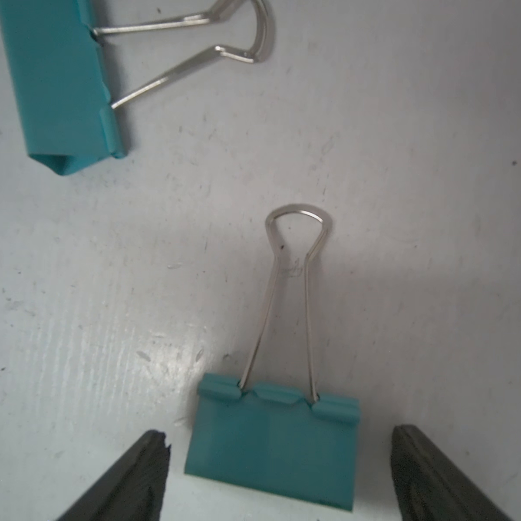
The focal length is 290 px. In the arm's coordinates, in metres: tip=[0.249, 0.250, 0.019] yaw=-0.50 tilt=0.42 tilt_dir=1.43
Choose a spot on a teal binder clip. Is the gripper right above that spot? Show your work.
Teal binder clip: at (273, 447)
Where the gripper would land: (268, 438)
Gap right in the picture ≈ 0.002 m
Gap up in the picture ≈ 0.002 m
Picture right, in the arm's axes = (cos(yaw), sin(yaw)) = (cos(-0.50), sin(-0.50)) = (0.878, -0.479)
Picture up, in the arm's axes = (-sin(yaw), cos(yaw)) = (0.479, 0.878)
Move = gap right · picture right + gap up · picture up = 0.002 · (0.878, -0.479) + 0.002 · (0.479, 0.878) = (0.003, 0.001) m
New position = tip + move = (0.249, 0.250) + (0.003, 0.001) = (0.252, 0.251) m
Length of the move = √(0.003² + 0.001²) = 0.003 m
Lined up (within 0.02 m)? 0.003 < 0.02, so yes
